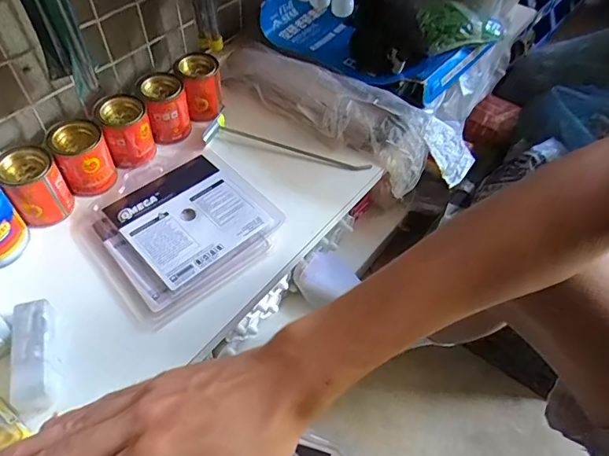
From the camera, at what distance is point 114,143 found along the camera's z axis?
1.699ft

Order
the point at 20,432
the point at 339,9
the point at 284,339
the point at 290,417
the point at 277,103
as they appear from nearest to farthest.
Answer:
the point at 290,417, the point at 284,339, the point at 20,432, the point at 339,9, the point at 277,103

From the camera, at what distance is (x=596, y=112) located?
77.1 centimetres

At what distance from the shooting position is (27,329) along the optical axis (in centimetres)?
39.5

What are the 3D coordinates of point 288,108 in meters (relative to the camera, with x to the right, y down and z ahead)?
(-0.021, -0.159, 0.604)

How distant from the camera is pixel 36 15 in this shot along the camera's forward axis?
414 millimetres

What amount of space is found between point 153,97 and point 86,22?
0.10 m

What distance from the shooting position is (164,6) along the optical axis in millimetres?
573

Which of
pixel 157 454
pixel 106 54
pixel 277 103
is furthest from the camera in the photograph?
pixel 277 103

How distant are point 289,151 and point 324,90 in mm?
87

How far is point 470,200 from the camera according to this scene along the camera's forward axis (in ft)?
2.55

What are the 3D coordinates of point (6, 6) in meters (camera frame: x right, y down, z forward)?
(-0.290, -0.216, 0.443)

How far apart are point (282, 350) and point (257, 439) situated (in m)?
0.05

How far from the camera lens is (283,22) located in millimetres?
661

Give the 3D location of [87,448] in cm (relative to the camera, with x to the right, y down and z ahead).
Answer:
(-10.9, 11.1, 22.9)

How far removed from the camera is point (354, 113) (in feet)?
1.84

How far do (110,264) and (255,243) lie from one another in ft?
0.49

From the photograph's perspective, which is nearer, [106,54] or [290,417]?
[290,417]

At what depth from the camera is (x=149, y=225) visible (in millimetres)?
485

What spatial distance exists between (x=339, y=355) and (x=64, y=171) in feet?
1.24

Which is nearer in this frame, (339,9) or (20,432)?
(20,432)

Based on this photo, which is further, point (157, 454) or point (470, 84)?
point (470, 84)

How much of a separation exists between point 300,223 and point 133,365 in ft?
0.73
